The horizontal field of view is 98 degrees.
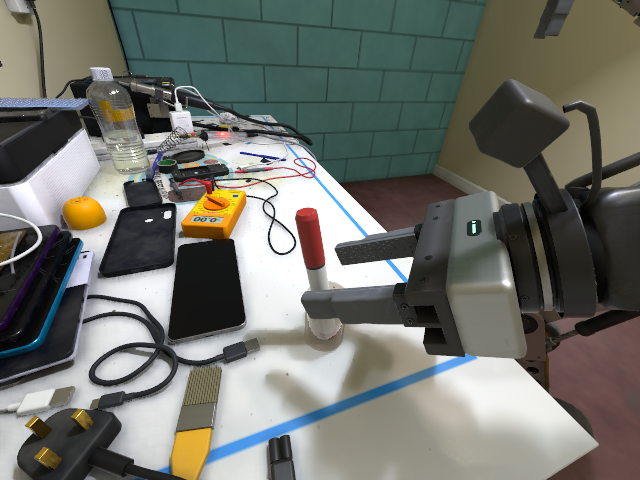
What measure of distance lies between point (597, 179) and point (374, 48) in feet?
7.355

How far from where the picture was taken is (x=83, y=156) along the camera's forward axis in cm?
51.3

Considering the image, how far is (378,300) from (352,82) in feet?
7.178

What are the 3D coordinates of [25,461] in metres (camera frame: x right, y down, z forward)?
(-0.183, 0.137, 0.173)

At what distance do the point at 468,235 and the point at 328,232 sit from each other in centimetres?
28.7

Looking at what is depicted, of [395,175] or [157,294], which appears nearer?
[157,294]

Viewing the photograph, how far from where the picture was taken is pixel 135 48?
1505 mm

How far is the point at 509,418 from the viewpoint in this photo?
0.229m

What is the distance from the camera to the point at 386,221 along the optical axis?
77.10 inches

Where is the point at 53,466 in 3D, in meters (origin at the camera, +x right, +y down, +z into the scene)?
(-0.162, 0.138, 0.170)

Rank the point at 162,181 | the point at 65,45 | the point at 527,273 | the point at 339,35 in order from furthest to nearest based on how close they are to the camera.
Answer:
the point at 339,35 → the point at 65,45 → the point at 162,181 → the point at 527,273

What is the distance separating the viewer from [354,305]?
7.08 inches

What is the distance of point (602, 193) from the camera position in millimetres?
130

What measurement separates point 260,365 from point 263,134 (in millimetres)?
769

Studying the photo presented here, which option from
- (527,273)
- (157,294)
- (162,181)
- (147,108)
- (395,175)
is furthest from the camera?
(395,175)

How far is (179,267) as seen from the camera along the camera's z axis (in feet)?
1.121

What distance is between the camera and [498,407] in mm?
236

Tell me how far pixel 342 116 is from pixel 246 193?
5.996 ft

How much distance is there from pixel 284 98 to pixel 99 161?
1532mm

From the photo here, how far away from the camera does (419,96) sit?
2.255 meters

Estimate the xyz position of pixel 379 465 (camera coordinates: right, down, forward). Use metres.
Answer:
(0.042, 0.160, 0.198)

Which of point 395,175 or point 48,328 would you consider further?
point 395,175

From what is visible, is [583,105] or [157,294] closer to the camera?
[583,105]
